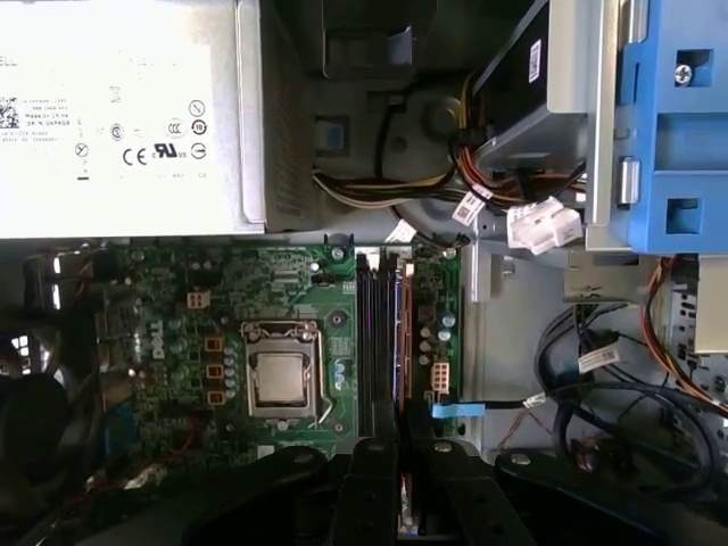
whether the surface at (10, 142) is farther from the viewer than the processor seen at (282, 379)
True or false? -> False
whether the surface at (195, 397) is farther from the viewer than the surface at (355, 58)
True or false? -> True
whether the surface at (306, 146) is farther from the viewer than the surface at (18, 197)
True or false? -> True
